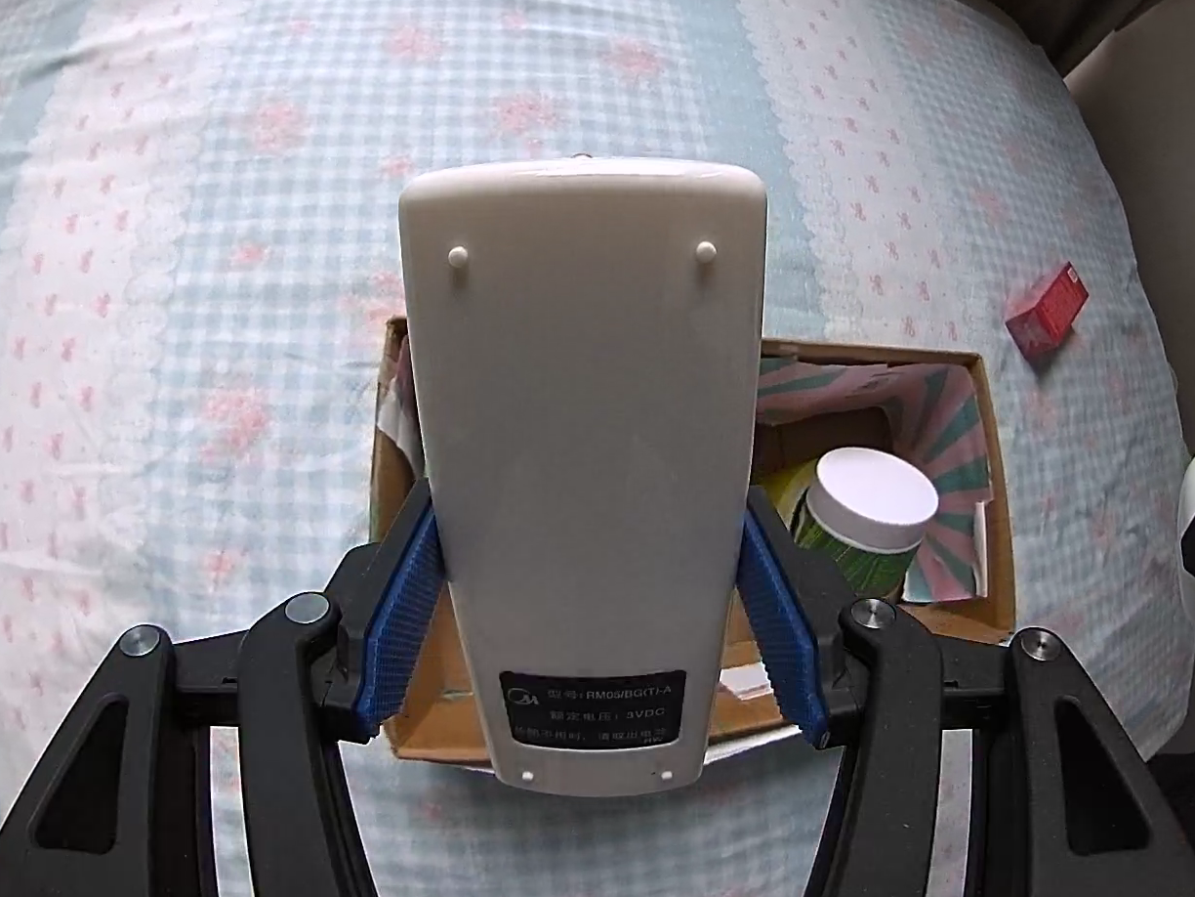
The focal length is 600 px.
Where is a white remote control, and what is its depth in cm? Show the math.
Position in the image: (582, 429)
Edges: (427, 478), (749, 478)
Apparent size = 749 - 427 = 322 px
Physical size ≈ 5.8 cm
Depth = focal length × physical size / apparent size = 600 × 5.8 / 322 = 10.8 cm
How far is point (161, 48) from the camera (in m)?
0.352
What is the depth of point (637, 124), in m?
0.414
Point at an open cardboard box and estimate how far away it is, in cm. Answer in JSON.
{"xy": [987, 429], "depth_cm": 29.2}
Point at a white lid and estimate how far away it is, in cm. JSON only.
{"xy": [870, 500], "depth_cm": 27.5}
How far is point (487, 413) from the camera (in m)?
0.100
